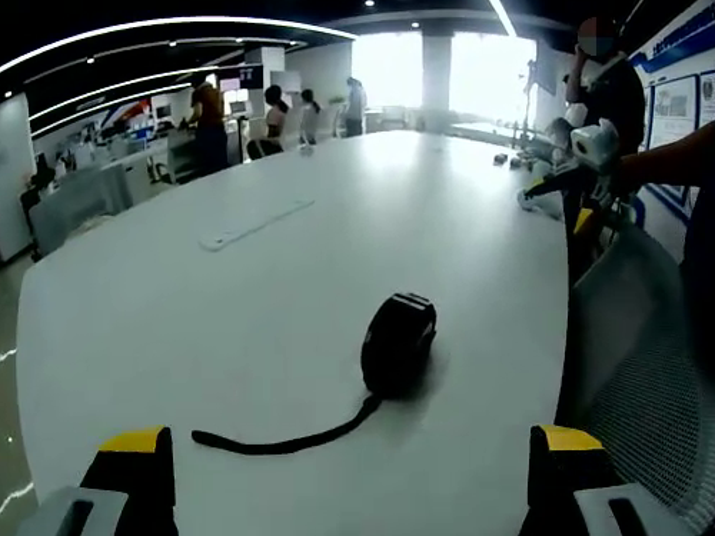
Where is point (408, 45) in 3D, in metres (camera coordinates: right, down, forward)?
(0.876, -4.061, 4.355)

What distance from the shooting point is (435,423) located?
24.1cm

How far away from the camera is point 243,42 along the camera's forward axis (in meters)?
4.86

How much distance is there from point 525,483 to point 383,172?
0.92 meters

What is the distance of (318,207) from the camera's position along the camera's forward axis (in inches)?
26.91

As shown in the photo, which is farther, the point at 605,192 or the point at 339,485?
the point at 605,192

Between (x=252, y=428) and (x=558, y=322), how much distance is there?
394 millimetres

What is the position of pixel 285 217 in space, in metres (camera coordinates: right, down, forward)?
(-0.157, -0.109, 0.642)

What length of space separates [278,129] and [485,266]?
122.75 inches

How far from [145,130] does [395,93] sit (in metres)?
4.69

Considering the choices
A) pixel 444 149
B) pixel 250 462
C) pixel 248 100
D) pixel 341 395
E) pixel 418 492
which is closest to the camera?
pixel 418 492

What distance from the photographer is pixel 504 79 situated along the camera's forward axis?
3771 mm

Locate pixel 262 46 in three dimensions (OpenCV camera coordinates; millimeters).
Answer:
(-2116, -4922, 5154)

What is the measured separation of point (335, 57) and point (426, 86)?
2.13 metres

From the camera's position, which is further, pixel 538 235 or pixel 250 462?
pixel 538 235

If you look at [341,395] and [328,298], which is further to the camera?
[328,298]

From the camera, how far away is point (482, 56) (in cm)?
378.5

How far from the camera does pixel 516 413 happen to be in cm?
24.0

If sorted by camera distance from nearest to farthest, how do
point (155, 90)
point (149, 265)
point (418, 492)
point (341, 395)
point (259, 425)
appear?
point (418, 492) → point (259, 425) → point (341, 395) → point (149, 265) → point (155, 90)

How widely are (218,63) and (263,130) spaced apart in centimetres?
453.2

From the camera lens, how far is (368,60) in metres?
4.92

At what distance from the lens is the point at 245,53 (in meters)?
5.42

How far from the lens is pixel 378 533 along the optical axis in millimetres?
158
